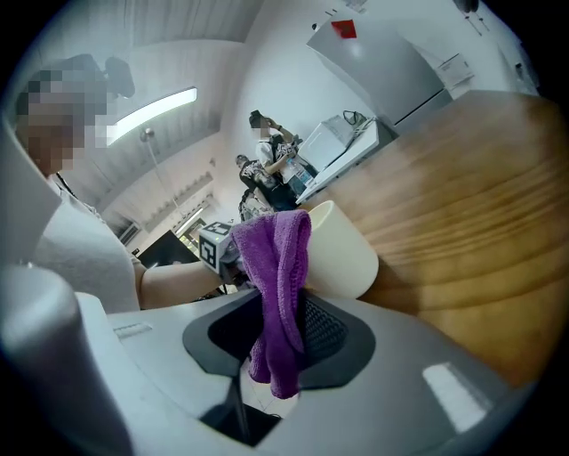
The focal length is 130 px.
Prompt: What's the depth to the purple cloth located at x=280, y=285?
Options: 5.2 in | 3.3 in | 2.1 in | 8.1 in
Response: 3.3 in

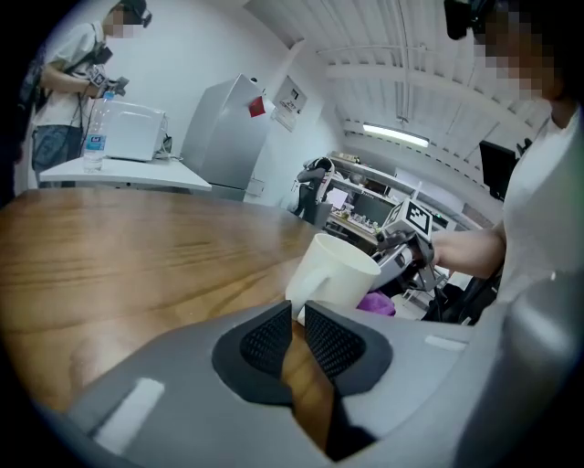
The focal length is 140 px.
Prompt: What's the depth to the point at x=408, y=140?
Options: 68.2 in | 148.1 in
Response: 68.2 in

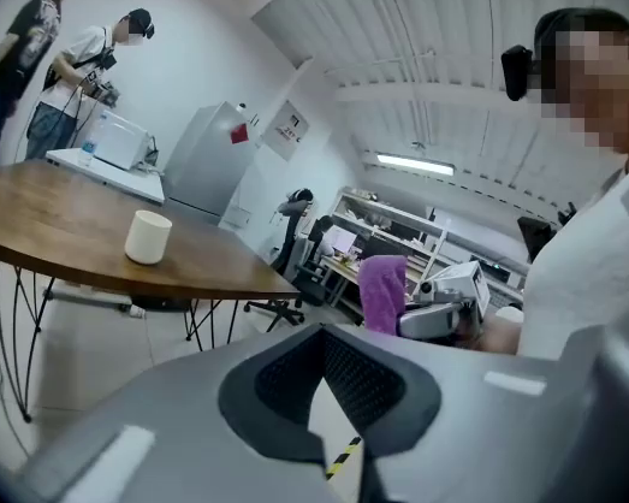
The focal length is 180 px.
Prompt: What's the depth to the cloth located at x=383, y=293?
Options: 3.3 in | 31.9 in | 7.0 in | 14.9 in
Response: 7.0 in

